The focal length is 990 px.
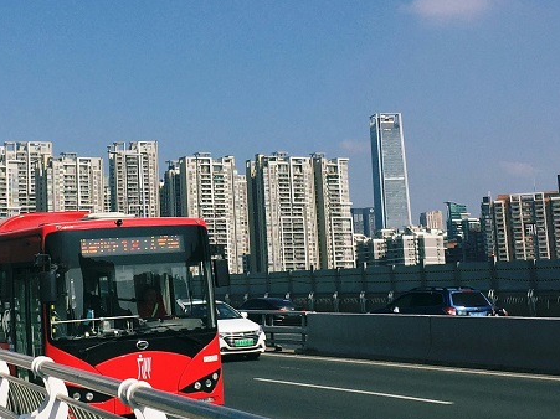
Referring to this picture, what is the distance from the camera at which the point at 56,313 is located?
36.2ft

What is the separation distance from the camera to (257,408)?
40.4 feet

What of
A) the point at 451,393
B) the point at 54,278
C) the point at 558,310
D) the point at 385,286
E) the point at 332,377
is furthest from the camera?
the point at 385,286

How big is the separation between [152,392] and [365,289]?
36.3 metres

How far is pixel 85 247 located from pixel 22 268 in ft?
3.14

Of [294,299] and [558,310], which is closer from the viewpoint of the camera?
[558,310]

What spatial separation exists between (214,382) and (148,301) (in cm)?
120

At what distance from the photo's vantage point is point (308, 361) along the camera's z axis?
812 inches

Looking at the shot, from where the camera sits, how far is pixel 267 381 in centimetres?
1597

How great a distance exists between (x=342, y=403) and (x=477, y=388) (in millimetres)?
2681

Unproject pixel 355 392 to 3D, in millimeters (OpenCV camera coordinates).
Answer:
(1034, 2559, 14130)

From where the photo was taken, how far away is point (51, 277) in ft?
35.4

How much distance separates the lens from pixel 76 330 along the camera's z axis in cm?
1100

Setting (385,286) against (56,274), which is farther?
(385,286)

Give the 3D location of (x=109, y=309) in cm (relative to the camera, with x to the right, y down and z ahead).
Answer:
(-195, 116, 1128)

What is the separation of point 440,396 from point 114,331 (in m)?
4.87

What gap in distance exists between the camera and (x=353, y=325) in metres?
22.0

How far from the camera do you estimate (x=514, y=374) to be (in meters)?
16.7

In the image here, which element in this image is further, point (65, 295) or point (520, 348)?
point (520, 348)

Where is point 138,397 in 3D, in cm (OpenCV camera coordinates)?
(-62, 82, 428)

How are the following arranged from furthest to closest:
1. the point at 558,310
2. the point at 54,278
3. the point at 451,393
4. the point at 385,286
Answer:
the point at 385,286 → the point at 558,310 → the point at 451,393 → the point at 54,278

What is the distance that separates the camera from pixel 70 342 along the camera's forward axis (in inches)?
429

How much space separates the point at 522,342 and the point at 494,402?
15.6 ft
